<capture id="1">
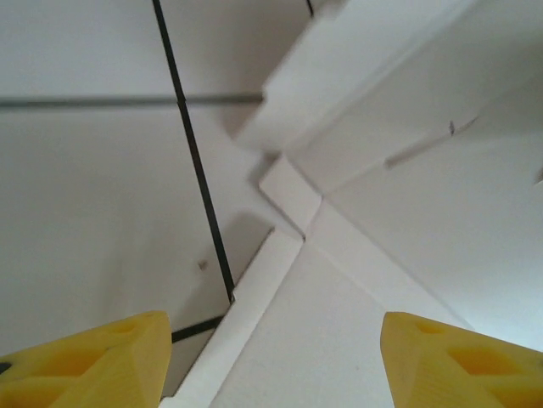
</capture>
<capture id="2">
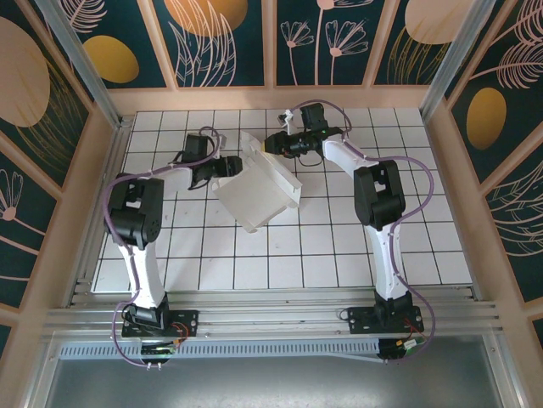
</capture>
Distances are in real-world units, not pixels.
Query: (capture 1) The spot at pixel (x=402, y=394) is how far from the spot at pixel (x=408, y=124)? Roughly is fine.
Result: 9 centimetres
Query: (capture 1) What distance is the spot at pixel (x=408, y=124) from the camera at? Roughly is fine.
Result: 13 centimetres
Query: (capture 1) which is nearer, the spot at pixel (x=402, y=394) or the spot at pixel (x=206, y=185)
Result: the spot at pixel (x=402, y=394)
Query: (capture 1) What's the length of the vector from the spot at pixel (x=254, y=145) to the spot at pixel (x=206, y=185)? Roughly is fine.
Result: 3 centimetres
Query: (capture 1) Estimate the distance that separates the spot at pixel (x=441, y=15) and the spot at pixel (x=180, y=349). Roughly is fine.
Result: 14 centimetres
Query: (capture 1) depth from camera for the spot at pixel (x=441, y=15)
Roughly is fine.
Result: 9 centimetres
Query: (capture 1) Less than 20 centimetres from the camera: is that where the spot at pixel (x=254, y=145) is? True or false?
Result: true
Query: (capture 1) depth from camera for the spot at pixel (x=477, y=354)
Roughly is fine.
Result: 7 centimetres
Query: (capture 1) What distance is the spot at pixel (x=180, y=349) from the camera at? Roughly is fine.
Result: 13 centimetres
